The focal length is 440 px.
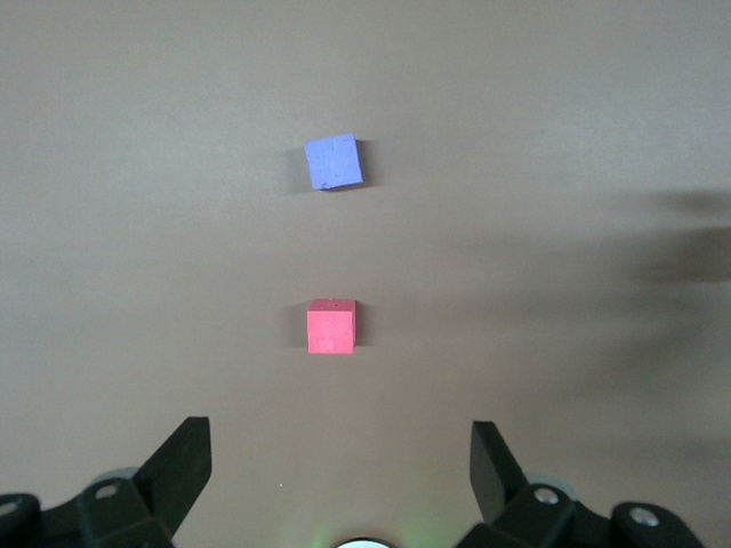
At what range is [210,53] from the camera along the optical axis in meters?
0.574

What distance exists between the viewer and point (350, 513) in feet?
2.303

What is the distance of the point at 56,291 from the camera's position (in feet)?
2.103

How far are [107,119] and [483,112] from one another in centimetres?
50.4

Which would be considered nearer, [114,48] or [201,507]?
[114,48]

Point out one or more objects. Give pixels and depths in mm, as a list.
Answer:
- red block (331,328): 586 mm
- purple block (335,161): 541 mm

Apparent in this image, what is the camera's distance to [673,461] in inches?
26.48

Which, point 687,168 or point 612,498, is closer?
point 687,168

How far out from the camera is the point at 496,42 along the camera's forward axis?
0.564 meters

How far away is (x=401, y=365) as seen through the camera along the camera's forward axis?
65.2cm

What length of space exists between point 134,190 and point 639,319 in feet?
2.417

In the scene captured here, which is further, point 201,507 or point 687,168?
point 201,507

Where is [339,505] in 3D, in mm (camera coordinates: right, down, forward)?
(-47, 360, 700)

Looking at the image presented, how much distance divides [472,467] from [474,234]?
49.4 cm

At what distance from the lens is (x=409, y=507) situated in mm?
698

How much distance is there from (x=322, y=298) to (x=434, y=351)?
180 millimetres

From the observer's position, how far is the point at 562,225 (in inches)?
23.93

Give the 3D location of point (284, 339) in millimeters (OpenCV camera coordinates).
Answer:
(-123, 89, 648)
